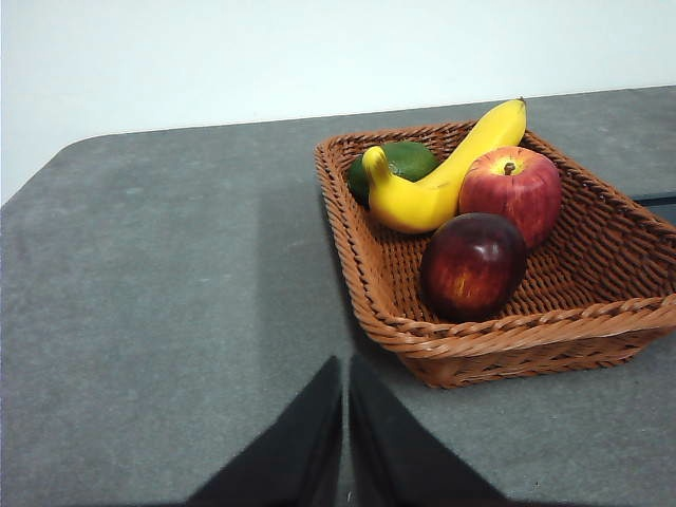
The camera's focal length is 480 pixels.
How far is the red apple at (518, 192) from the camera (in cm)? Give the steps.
Real size ≈ 6.7 cm
Endpoints: (469, 168), (558, 212)
Size in the image = sqrt((558 - 469)^2 + (212 - 168)^2) = 99 px
Distance from the camera = focal length * real size / size in the image = 480 * 6.7 / 99 = 32.5 cm
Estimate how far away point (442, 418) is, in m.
0.250
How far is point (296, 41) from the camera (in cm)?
64.2
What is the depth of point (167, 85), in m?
0.645
